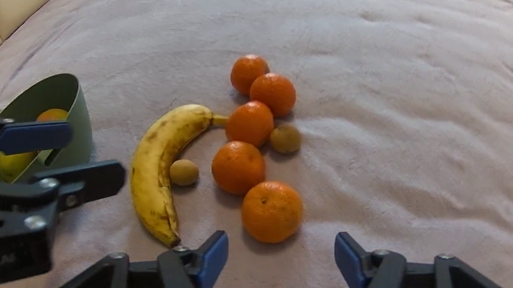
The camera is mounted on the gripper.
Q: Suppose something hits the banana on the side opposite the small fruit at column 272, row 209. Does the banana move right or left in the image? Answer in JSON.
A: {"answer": "right"}
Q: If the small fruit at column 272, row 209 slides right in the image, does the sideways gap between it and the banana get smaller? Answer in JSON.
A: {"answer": "no"}
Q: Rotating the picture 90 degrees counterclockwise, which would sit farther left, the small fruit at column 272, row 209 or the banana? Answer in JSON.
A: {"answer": "the banana"}
